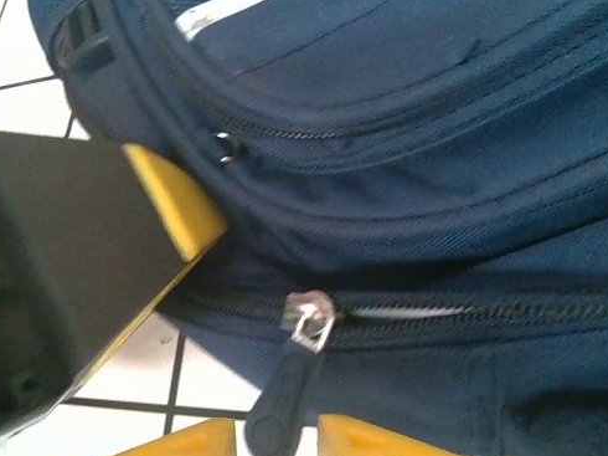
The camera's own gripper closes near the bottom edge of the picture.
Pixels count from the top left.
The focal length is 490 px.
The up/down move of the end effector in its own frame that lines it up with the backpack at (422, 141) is 5 cm up.
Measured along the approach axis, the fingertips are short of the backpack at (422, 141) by 4 cm.
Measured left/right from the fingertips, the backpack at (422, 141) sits 3 cm to the right.
